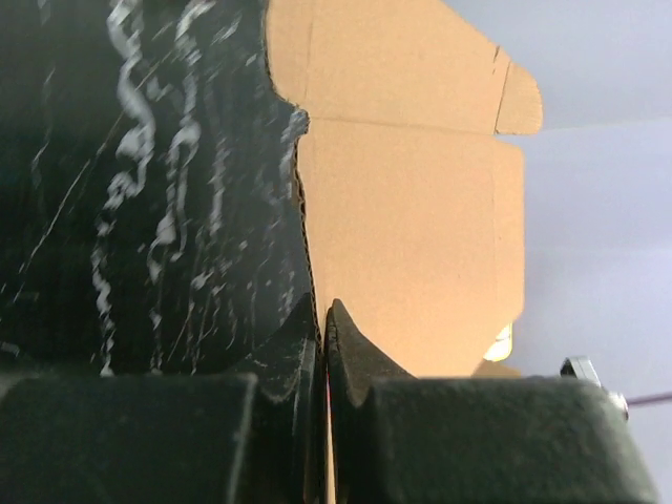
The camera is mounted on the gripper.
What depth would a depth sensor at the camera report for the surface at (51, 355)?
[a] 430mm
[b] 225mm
b
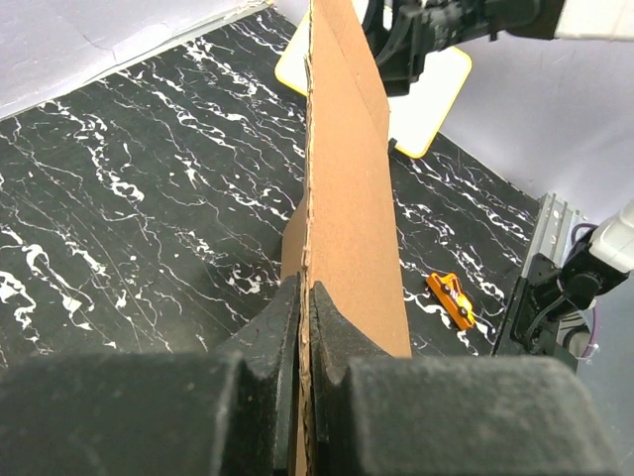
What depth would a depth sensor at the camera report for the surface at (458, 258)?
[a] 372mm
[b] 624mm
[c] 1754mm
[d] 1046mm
b
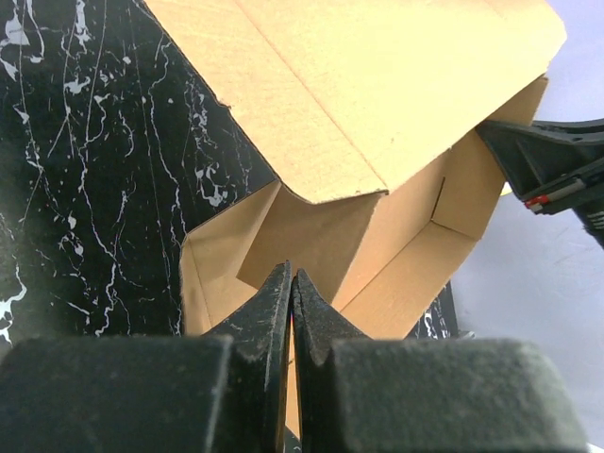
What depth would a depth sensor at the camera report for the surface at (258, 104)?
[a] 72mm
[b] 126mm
b
